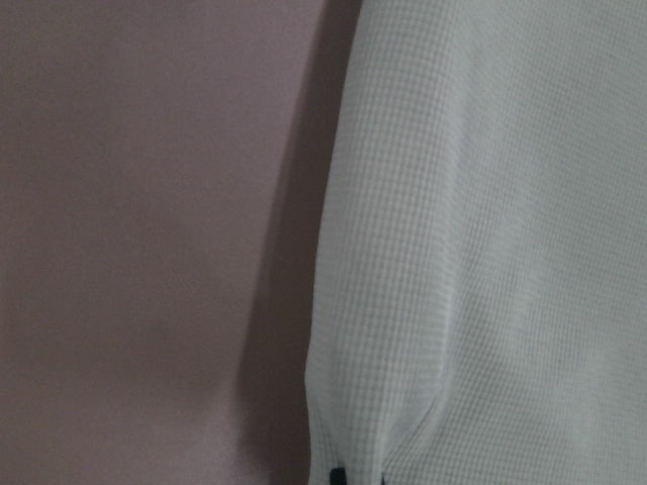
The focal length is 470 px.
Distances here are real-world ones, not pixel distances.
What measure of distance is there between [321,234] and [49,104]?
0.086m

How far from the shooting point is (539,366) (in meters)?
0.167

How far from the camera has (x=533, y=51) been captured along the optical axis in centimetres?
16.8

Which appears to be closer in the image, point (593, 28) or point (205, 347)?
point (205, 347)

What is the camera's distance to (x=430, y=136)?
5.34 inches

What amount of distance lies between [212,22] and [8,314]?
104 mm

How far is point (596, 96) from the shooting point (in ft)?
0.581

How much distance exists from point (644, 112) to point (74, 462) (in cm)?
23.5

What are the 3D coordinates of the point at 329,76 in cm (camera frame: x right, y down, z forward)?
(0.2, -5.5, 15.3)

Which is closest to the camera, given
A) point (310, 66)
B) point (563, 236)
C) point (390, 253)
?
point (390, 253)

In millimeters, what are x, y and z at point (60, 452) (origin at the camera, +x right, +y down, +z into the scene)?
(-77, 61, 137)

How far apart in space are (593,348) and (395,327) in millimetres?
102

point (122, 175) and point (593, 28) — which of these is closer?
point (122, 175)

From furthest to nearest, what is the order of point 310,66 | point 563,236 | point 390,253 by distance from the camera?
point 563,236 → point 310,66 → point 390,253

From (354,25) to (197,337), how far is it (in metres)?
0.113

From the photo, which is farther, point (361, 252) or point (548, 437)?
point (548, 437)

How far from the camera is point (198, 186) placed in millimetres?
144

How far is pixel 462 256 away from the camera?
155 millimetres

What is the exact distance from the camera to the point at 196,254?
0.473 feet

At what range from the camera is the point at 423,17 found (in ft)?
0.448

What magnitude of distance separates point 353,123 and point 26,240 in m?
0.099

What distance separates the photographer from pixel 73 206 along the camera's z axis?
136 millimetres

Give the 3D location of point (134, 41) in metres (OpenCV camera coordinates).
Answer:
(-0.056, -0.060, 0.139)
